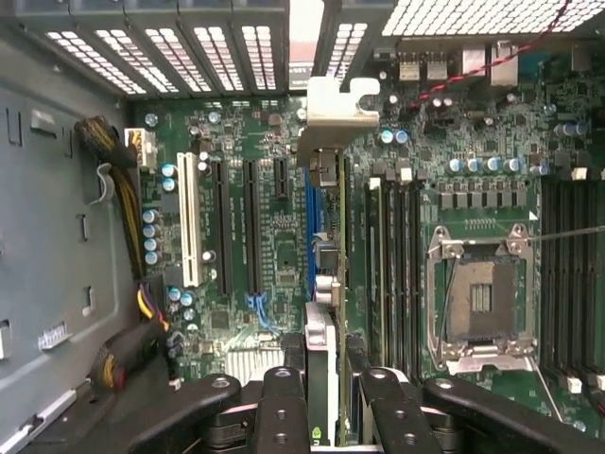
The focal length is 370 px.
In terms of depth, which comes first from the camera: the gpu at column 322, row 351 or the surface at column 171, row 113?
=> the gpu at column 322, row 351
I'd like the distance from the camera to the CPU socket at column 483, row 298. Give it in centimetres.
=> 26.0 cm
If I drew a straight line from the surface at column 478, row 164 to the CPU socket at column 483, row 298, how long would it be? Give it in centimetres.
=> 9.4 cm
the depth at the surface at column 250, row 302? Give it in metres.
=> 0.245 m
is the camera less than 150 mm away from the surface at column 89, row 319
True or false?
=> false
